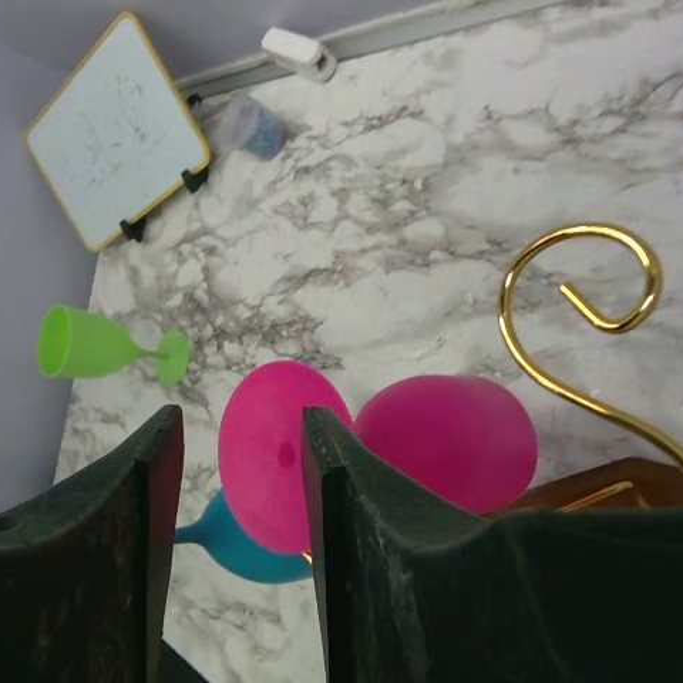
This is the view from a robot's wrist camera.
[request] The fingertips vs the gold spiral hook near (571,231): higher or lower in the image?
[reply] Lower.
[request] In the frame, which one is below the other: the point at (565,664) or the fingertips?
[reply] The point at (565,664).
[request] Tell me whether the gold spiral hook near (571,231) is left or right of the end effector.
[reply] Right.
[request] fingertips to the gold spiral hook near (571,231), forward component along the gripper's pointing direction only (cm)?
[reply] 24.6 cm.
